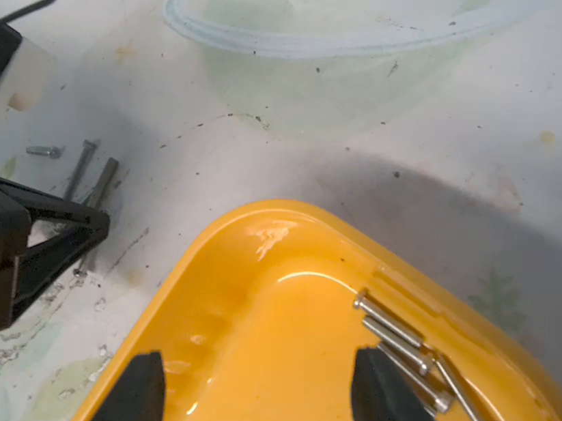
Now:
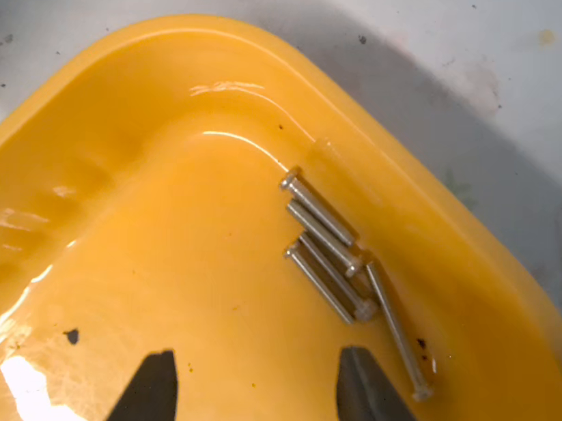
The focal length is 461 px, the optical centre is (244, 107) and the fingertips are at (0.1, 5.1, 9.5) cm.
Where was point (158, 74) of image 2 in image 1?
[247, 241]
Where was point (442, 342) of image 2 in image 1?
out of view
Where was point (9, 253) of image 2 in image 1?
[169, 395]
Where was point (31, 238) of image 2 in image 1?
[181, 380]
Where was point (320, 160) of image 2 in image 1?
[380, 279]
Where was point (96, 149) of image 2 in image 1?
[216, 303]
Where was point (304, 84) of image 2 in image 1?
[337, 233]
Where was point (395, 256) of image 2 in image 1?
[455, 350]
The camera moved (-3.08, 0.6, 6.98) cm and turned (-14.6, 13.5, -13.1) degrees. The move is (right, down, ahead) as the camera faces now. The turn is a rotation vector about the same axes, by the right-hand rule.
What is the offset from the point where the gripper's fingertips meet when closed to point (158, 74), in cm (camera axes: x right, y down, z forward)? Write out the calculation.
Match in image 1: (247, 241)
Lens distortion: small
With the camera's turn undone = (247, 241) rotated by (14.6, -13.5, 13.1) degrees = (122, 107)
Shift in x = 122 − 158 = -36 px
Pixels from centre = 122 − 244 = -122 px
Depth = (focal length × move right − pixels from centre × move ahead) ÷ shift = (461 × (-3.08) − (-122) × 6.98) ÷ (-36) = (-1419.88 − (-851.56)) ÷ (-36) = -568.32 ÷ (-36) = 15.8 cm
Right of the camera = (x − centre x) × depth ÷ focal length = (158 − 244) × 15.8 ÷ 461 = -2.9 cm
Down from the camera = (y − centre y) × depth ÷ focal length = (74 − 107) × 15.8 ÷ 461 = -1.1 cm
Offset = (right, down, depth) − fingertips = (-2.9, -1.1, 15.8) − (0.1, 5.1, 9.5) = (-3.0, -6.2, 6.3) cm
Between the fingers? no
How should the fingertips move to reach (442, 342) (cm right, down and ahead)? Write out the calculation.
Match in image 1: out of view, so can't triangulate
Depth ≈ 15.6 cm
Right of the camera ≈ 6.7 cm
Down from the camera ≈ 7.4 cm
Offset = (right, down, depth) − fingertips = (6.7, 7.4, 15.6) − (0.1, 5.1, 9.5) = (6.6, 2.3, 6.1) cm
Between the fingers? no
